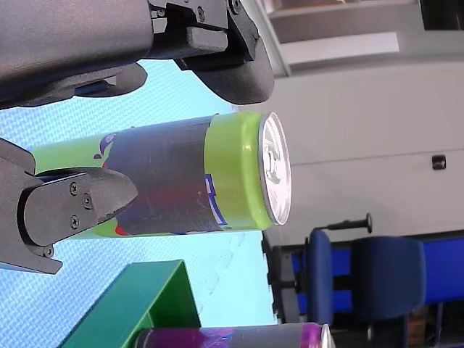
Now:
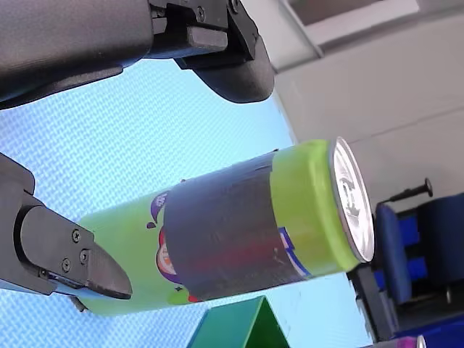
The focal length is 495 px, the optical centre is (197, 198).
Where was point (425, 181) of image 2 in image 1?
[367, 216]
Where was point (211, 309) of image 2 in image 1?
[131, 264]
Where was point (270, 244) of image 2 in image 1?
[195, 188]
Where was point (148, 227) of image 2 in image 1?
[94, 157]
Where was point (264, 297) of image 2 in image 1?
[182, 261]
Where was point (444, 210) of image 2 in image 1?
[380, 249]
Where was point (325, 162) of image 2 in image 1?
[255, 129]
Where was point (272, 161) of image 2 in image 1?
[211, 120]
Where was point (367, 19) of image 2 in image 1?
[344, 49]
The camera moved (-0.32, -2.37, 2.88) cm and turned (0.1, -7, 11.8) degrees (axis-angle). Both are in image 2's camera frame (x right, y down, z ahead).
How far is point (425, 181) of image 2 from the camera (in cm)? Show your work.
Match in image 1: (367, 216)
Lens distortion: too large to triangulate
Depth ≈ 208.7 cm
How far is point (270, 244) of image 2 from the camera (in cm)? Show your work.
Match in image 1: (195, 188)
Lens distortion: small
With the camera's turn undone = (195, 188) rotated by (-0.1, 7, -11.8) degrees = (253, 183)
Parallax in y = 183 − 244 = -61 px
Pixels from centre = 183 − 198 = -15 px
Depth = (focal length × move down − pixels from centre × move ahead) ÷ parallax = (495 × (-2.37) − (-15) × 2.88) ÷ (-61) = (-1173.15 − (-43.2)) ÷ (-61) = -1129.95 ÷ (-61) = 18.5 cm
